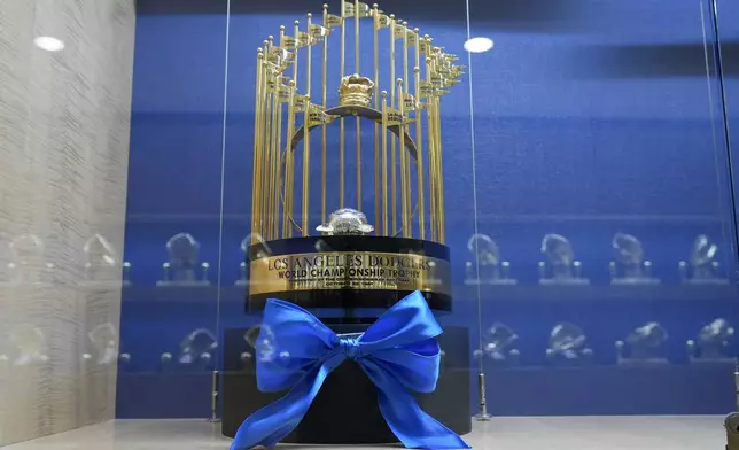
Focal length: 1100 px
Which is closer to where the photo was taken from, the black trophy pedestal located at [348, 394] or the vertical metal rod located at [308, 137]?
Going with the black trophy pedestal.
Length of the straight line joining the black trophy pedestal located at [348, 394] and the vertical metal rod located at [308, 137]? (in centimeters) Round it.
Estimated: 38 cm.
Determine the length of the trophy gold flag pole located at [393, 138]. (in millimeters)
It's about 291 mm long.
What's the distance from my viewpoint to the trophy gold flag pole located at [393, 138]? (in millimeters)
Looks like 1470 mm.
